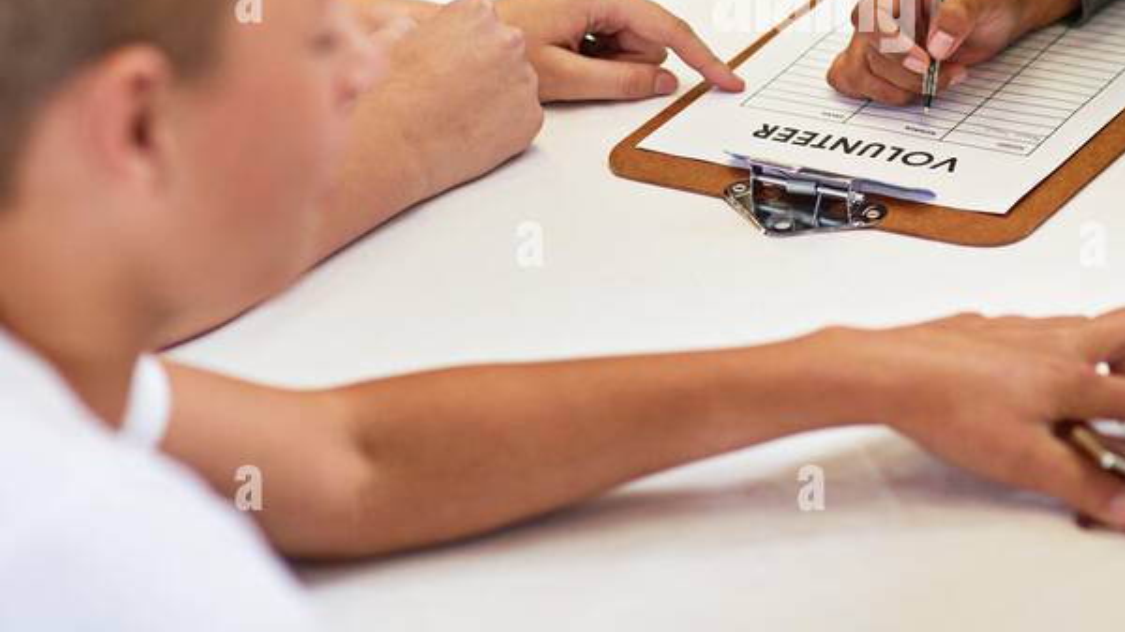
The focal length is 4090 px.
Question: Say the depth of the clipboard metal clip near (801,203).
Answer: About 179.5cm

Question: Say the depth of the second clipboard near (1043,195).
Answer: About 179.4cm

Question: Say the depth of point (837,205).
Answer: About 179.3cm

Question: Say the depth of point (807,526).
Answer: About 159.8cm

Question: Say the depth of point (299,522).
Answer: About 156.7cm

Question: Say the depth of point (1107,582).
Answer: About 156.2cm

